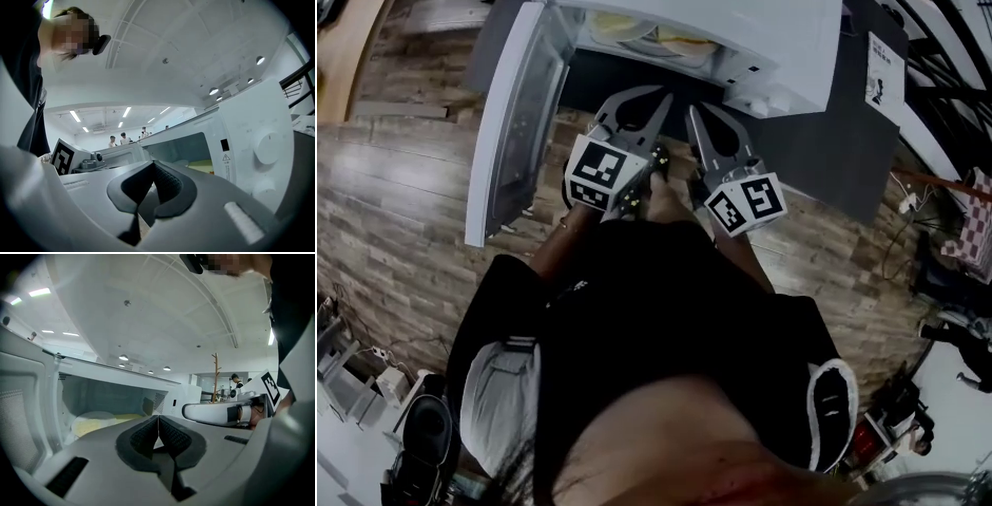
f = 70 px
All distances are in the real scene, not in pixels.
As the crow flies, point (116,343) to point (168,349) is 3.17 metres.
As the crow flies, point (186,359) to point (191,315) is 3.02 metres.
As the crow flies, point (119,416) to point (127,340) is 4.52 metres.
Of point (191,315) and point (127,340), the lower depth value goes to point (191,315).
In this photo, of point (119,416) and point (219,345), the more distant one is point (219,345).
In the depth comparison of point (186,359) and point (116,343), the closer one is point (116,343).
